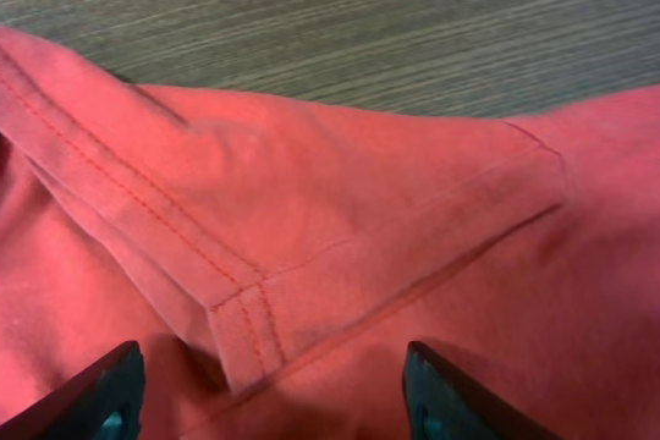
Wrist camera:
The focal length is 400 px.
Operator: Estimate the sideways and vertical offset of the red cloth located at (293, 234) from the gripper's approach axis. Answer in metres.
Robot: 0.006 to the right; 0.022 up
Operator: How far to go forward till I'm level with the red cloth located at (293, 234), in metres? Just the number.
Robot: 0.024
